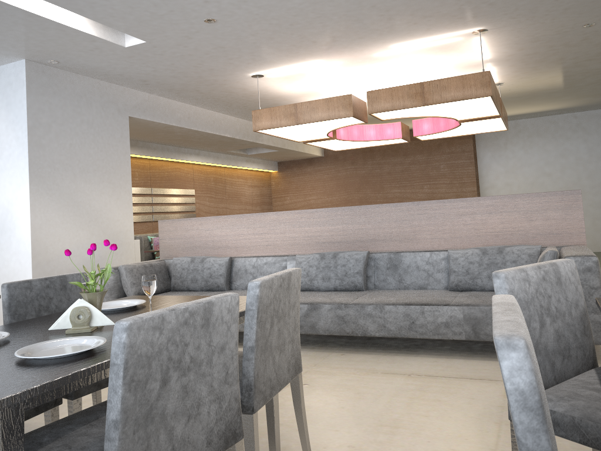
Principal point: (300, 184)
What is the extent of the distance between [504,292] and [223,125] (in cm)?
638

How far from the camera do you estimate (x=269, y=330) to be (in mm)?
1622

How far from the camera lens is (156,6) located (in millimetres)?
3692

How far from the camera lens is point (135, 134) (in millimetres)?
6844

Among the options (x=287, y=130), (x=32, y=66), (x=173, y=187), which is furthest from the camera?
(x=173, y=187)

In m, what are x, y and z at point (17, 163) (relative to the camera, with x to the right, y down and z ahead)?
(-2.51, -0.19, 4.61)

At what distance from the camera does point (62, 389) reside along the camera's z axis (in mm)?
1160

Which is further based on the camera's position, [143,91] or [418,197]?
[418,197]

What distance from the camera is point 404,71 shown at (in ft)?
19.1

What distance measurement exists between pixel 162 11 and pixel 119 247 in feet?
8.80

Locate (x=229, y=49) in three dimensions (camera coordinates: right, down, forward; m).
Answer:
(-0.64, -1.23, 4.70)

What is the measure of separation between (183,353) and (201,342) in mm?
59

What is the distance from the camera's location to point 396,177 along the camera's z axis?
10.2 m

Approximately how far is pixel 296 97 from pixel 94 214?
2.93 meters

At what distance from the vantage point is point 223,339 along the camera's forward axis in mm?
1277

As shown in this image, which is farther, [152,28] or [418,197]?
[418,197]

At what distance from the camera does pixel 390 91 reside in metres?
4.95

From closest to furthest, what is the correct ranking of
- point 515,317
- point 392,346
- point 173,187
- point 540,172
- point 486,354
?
point 515,317, point 486,354, point 392,346, point 173,187, point 540,172

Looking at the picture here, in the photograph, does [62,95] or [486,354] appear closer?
[486,354]

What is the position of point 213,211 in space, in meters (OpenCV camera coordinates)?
(-1.55, 0.48, 9.28)

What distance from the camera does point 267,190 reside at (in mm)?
11157

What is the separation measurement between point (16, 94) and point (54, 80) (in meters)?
0.37

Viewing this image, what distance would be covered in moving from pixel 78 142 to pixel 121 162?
586mm
